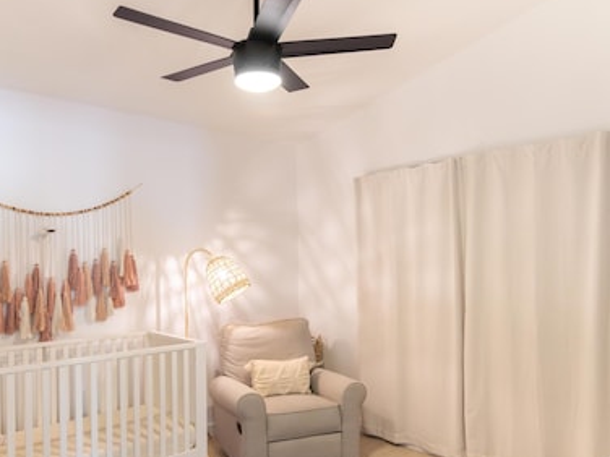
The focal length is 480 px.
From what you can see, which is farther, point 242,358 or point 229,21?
point 242,358

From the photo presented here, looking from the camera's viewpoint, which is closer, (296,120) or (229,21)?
(229,21)

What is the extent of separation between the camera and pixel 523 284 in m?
2.79

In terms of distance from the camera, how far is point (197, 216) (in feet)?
12.9

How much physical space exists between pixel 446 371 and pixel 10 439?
2501 mm

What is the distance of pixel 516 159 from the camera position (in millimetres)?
2822

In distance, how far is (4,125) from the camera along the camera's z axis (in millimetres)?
3047

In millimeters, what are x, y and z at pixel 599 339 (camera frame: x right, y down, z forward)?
(1514, 574, 2453)

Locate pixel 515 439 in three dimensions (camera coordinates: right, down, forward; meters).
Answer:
(1.24, 1.25, 2.78)

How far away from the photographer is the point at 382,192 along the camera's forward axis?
11.9 feet

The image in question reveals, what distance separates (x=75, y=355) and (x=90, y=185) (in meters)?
1.19

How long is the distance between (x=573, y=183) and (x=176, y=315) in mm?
2886

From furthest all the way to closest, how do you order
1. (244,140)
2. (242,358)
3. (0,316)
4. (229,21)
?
(244,140) > (242,358) > (0,316) > (229,21)

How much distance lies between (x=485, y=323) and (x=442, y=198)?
2.81ft

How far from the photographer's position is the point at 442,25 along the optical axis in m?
2.82

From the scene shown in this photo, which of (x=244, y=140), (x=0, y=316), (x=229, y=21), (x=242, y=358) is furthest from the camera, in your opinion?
(x=244, y=140)

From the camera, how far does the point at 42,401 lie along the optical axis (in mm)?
2295

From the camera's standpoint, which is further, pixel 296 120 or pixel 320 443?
pixel 296 120

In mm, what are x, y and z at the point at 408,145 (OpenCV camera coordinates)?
(756, -612, 3537)

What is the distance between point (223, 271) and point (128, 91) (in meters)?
1.37

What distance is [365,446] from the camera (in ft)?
11.3

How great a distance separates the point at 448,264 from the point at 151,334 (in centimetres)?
211

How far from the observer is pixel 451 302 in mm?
3125
